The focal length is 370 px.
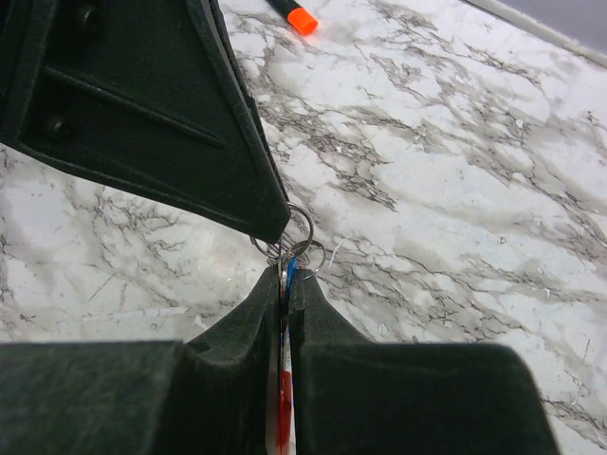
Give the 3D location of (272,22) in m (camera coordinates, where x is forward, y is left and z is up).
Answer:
(0.492, 0.043, 0.275)

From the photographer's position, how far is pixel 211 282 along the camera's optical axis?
33.8 cm

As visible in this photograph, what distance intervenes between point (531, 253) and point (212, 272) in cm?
29.5

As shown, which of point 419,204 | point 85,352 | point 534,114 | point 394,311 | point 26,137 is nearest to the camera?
point 85,352

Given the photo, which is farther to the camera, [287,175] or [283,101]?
[283,101]

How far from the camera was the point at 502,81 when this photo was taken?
0.439 m

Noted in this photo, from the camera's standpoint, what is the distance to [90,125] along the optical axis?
0.351ft

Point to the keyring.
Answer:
[283,254]

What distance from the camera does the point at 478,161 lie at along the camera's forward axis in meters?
0.390

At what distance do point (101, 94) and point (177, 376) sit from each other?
3.67 inches

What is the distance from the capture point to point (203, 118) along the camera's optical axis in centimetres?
11.1

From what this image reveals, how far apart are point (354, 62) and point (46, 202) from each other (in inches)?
14.89

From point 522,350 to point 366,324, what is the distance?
0.427 feet

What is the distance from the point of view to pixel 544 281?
333mm

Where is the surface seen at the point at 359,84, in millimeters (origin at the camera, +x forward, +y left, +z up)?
(440, -65, 171)

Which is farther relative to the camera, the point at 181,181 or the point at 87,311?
the point at 87,311

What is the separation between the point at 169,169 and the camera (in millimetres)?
115

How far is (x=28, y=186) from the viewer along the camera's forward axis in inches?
15.24
